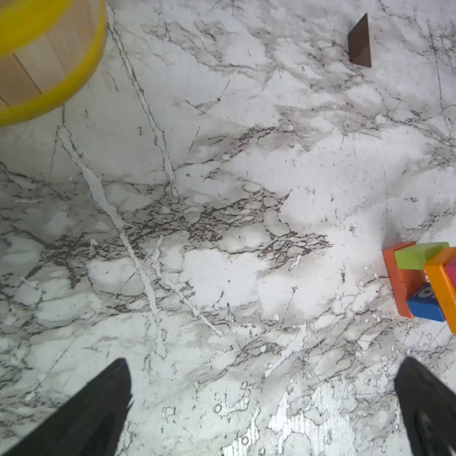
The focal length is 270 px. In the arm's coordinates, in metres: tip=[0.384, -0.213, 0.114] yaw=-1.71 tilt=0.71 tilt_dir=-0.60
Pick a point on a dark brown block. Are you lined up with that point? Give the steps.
Dark brown block: pixel (359, 34)
Where the gripper would land if lowered straight down: (204, 320)
Error right in the picture ≈ 0.137 m
Error up in the picture ≈ 0.240 m
Picture right, in the arm's axes = (cos(yaw), sin(yaw)) = (cos(-1.71), sin(-1.71)) = (-0.139, -0.990)
Picture up, in the arm's axes = (-sin(yaw), cos(yaw)) = (0.990, -0.139)
Move = error right * picture right + error up * picture up = 0.137 * (-0.139, -0.990) + 0.240 * (0.990, -0.139) = (0.219, -0.169) m
Goal = tip + move = (0.384, -0.213) + (0.219, -0.169) = (0.603, -0.382) m
Length of the move = sqrt(0.219^2 + (-0.169)^2) = 0.277 m
Lined up (within 0.02 m)? 0.277 >= 0.02, so no
